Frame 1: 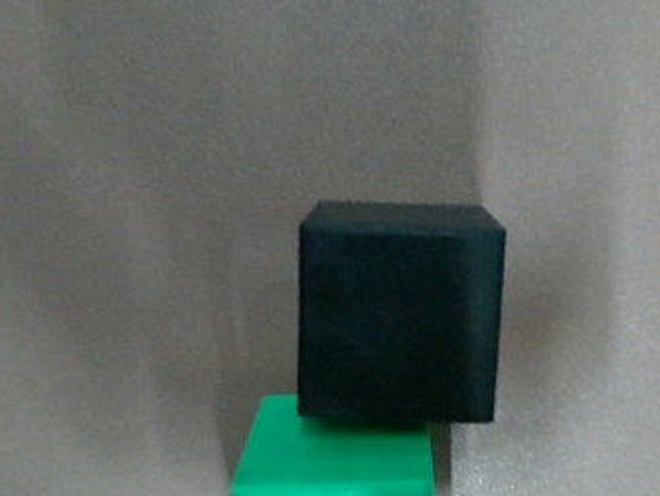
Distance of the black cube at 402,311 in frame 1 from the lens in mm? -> 126
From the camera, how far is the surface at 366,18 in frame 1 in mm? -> 155
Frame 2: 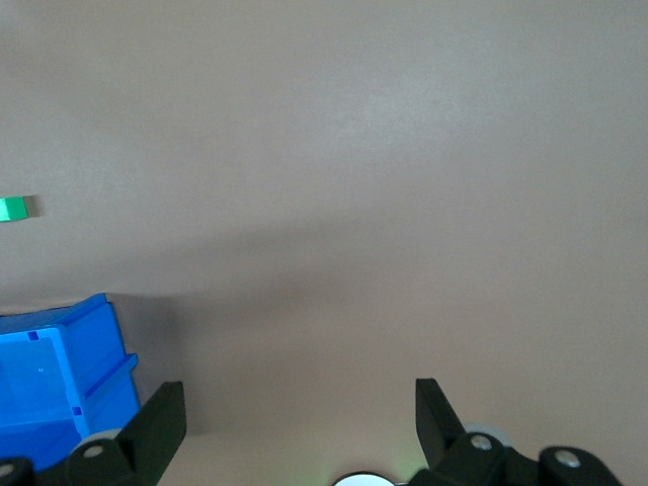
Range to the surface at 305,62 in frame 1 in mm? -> 157
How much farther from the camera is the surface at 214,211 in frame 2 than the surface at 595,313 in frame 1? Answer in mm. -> 457
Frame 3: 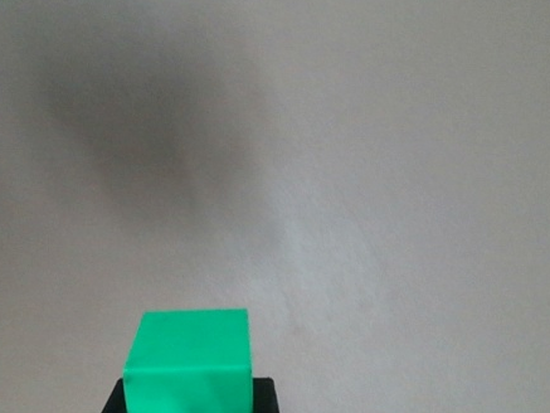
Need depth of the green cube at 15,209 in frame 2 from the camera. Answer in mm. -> 602
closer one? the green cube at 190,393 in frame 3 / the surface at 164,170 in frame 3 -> green cube at 190,393 in frame 3
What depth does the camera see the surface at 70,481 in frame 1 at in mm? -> 176
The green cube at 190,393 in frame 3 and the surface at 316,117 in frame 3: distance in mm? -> 212
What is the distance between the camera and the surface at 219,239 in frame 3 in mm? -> 307
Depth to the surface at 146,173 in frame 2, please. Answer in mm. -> 610
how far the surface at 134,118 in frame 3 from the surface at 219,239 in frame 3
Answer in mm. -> 92
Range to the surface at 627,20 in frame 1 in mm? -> 150
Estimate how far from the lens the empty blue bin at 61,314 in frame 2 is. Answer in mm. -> 604
